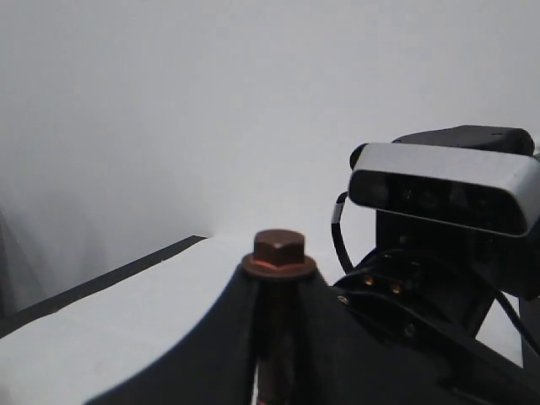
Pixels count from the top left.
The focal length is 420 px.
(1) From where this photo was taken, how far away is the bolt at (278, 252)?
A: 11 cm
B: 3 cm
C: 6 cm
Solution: A: 11 cm
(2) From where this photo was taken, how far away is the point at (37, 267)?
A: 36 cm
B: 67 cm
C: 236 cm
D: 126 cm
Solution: D: 126 cm
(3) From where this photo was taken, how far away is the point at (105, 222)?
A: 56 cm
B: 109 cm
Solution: B: 109 cm
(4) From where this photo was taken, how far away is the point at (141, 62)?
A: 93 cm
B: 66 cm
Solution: A: 93 cm
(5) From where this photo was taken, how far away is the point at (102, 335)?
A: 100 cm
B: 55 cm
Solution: B: 55 cm
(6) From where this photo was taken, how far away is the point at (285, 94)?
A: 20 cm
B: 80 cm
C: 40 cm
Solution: B: 80 cm
